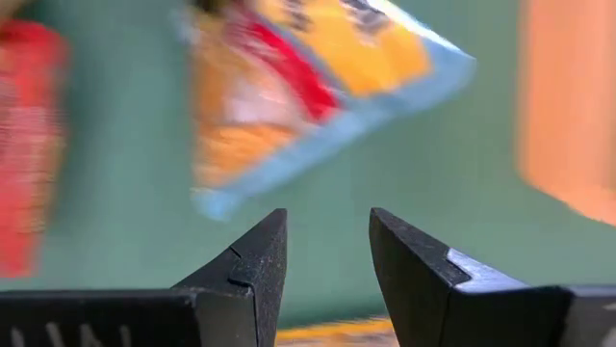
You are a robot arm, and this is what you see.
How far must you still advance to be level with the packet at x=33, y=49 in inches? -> Roughly 3.5 inches.
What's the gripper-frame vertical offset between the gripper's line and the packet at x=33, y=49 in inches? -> You need 2.3 inches up.
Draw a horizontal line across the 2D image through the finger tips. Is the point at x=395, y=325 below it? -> Yes.
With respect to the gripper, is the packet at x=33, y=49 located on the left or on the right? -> I'm going with left.
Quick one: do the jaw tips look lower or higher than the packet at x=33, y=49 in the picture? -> The jaw tips are lower in the picture.
